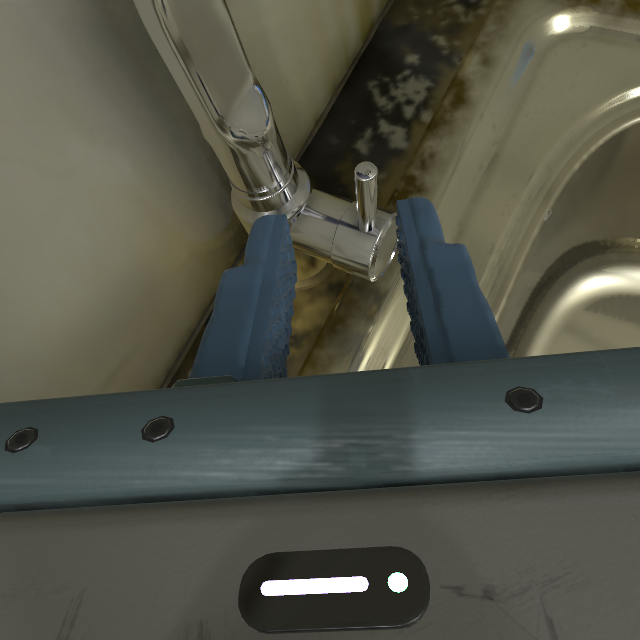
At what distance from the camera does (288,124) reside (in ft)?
1.069

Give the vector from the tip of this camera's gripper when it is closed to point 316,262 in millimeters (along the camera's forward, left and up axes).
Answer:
(140, 9, 7)

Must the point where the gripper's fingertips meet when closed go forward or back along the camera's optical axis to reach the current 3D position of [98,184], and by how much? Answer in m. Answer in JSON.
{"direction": "forward", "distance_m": 0.051}

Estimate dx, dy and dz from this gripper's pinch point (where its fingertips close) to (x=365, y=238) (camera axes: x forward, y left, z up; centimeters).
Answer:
(8.3, -1.4, 1.2)

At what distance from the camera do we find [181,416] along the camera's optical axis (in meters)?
0.077

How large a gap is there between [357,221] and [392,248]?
3.1 centimetres

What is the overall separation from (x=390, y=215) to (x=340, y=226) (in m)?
0.024

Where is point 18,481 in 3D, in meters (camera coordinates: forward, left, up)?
(0.071, 0.040, -0.022)

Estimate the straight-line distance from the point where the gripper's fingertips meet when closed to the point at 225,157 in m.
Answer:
0.085

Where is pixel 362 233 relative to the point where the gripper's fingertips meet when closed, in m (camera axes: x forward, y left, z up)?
(0.084, -0.012, 0.014)

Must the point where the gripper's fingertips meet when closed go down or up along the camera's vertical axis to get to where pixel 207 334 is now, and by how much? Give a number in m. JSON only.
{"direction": "down", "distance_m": 0.029}

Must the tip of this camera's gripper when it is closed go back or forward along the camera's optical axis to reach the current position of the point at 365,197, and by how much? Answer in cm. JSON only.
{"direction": "forward", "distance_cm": 5.4}

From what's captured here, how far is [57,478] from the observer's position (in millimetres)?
71

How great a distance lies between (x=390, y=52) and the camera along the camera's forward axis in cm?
37.0

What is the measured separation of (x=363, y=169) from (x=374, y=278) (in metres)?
0.066

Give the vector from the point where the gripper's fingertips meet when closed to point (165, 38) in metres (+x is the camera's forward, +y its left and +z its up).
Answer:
(0.002, 0.055, 0.062)

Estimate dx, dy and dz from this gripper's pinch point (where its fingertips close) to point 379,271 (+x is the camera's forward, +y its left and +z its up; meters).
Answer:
(0.102, -0.022, -0.002)

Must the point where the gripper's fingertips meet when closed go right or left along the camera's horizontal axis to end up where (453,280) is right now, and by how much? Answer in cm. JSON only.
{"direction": "right", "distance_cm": 2.2}

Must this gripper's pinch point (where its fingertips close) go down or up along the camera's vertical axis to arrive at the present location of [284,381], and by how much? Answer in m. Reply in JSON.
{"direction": "down", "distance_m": 0.035}

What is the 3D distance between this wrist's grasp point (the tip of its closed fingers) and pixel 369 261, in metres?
0.086
